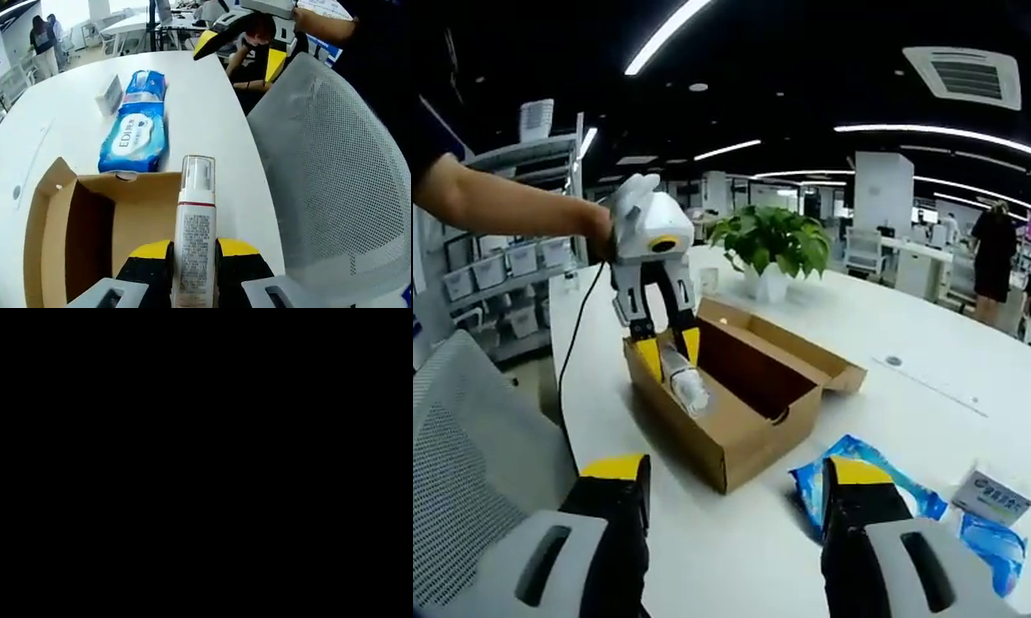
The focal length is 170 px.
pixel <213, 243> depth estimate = 97 millimeters
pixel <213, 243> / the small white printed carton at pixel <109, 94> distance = 408 millimeters
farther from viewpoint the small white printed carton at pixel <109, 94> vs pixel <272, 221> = The small white printed carton at pixel <109, 94>
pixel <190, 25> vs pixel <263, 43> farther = Pixel <190, 25>
